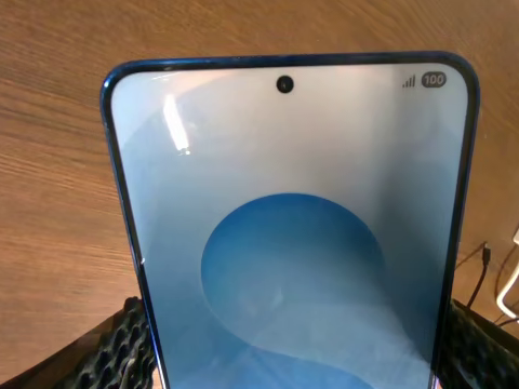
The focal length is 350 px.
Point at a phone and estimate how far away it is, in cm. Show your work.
Pixel: (292, 156)
Endpoints: (128, 227), (461, 218)
Span in pixels = sqrt((461 - 128)^2 + (227 - 218)^2) = 333 px
Physical span: about 7.5 cm
Depth = focal length * physical span / span in pixels = 350 * 7.5 / 333 = 7.9 cm
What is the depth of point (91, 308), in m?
0.252
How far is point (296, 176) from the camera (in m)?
0.075
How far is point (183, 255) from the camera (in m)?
0.083
